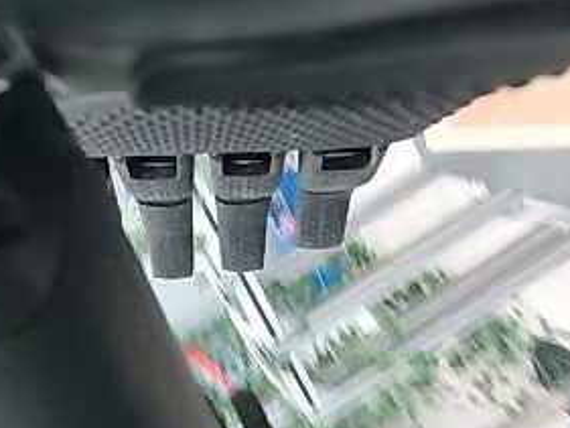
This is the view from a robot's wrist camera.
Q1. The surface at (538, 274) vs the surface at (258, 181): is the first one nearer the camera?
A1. No

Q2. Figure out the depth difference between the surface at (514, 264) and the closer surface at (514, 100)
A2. Approximately 0.725 m

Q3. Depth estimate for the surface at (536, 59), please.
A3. Approximately 0.060 m

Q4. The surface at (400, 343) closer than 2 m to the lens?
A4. Yes

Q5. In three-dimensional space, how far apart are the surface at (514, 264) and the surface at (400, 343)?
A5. Approximately 0.252 m

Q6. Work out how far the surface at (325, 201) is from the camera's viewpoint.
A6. Approximately 0.165 m

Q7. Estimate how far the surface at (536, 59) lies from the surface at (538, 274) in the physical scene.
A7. Approximately 1.198 m

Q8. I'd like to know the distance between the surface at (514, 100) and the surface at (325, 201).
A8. Approximately 0.361 m

